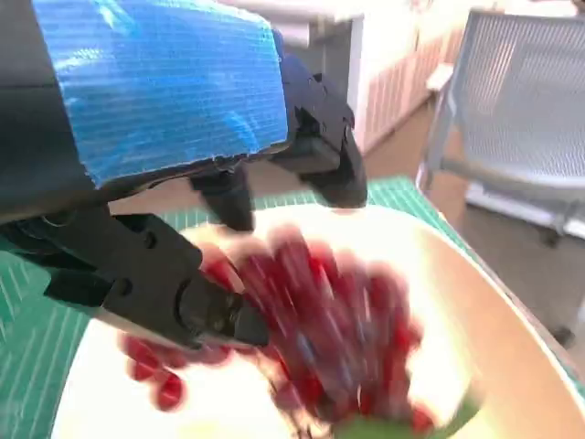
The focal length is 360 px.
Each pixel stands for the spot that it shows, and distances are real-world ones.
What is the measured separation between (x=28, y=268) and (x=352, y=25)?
1.322 m

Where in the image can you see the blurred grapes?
[333,330]

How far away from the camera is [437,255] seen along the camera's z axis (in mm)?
260

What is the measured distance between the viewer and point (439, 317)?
10.08 inches

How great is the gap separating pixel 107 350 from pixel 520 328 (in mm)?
266

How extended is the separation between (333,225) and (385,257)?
0.161 ft

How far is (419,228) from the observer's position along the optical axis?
10.61 inches

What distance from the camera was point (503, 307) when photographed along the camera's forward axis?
217 millimetres

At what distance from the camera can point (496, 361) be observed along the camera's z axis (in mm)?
218

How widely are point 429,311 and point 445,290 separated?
2.0 cm

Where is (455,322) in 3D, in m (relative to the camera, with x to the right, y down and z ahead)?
(0.114, 0.070, 0.247)

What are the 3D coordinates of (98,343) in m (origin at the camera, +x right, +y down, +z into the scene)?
(-0.135, 0.085, 0.249)

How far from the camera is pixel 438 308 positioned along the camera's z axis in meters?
0.259

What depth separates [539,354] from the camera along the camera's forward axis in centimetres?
19.8

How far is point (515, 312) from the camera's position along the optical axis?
21.0cm
